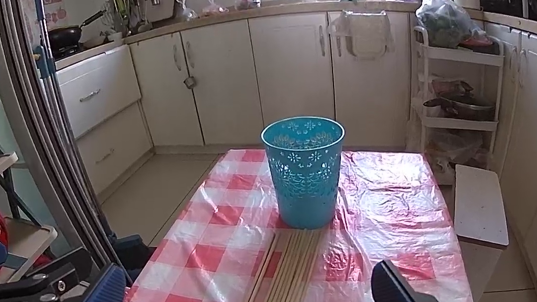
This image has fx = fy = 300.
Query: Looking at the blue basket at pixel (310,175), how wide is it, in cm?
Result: Best guess: 11 cm.
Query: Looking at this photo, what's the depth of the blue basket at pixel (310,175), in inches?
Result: Maybe 17 in.
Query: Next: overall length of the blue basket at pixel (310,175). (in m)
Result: close to 0.19 m
